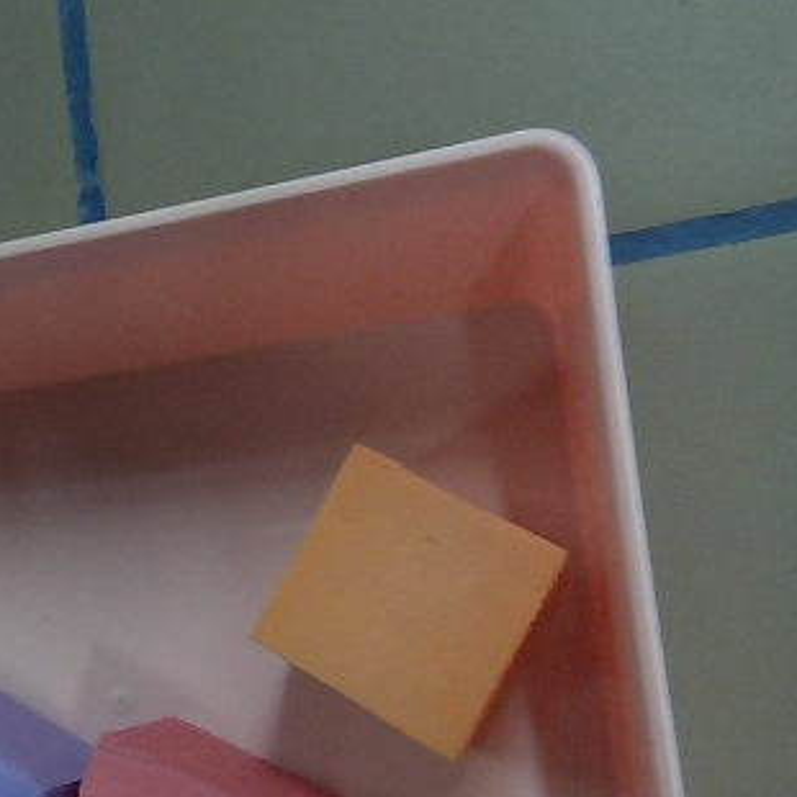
Prompt: Is the breadth of the orange block seen at (410, 597) smaller than 14 centimeters?
Response: Yes

Prompt: How far into the scene is the orange block seen at (410, 597), counting from the camera, in centimetres?
Response: Estimated at 30.9 centimeters.

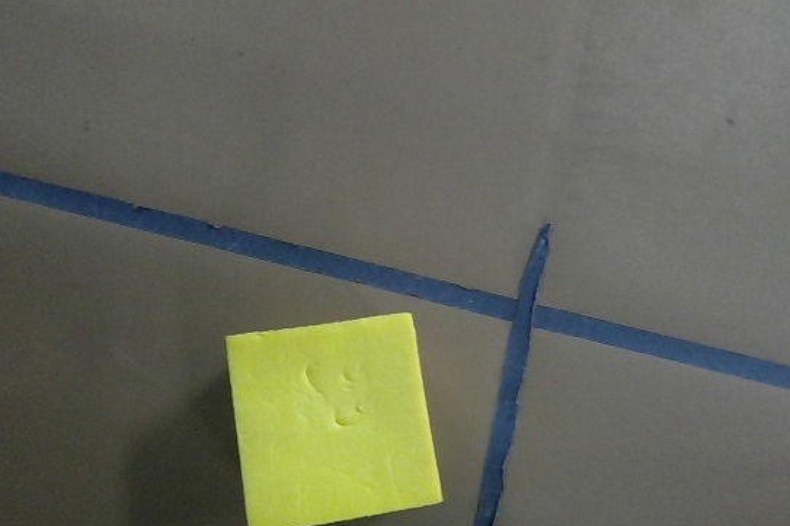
Prompt: Is the breadth of the yellow-green block seen at (329, 394) smaller than 2.4 centimeters?
Response: No

Prompt: How far into the scene is the yellow-green block seen at (329, 394), counting from the camera, in centimetres?
Response: Estimated at 21.1 centimeters.

